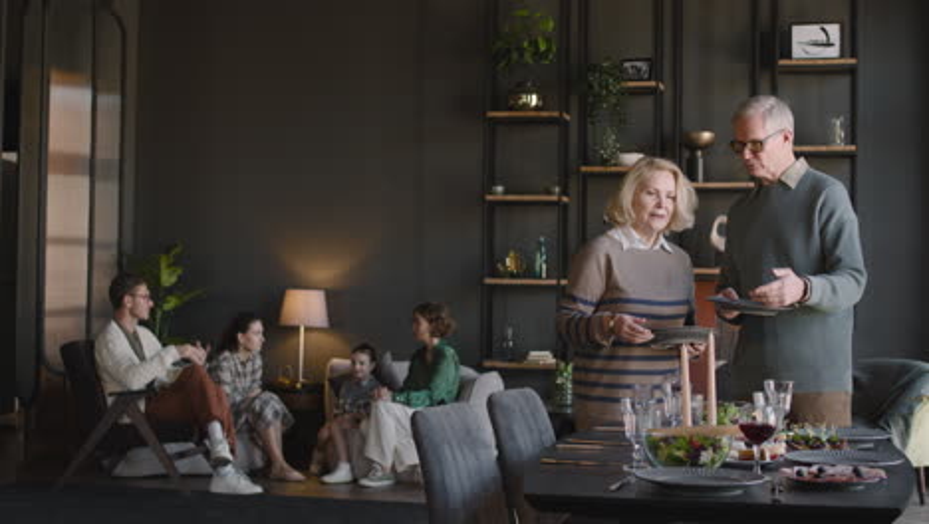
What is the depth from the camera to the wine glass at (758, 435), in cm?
252.7
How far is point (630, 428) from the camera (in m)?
2.594
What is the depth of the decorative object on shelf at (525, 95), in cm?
796.1
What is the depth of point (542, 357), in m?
7.961
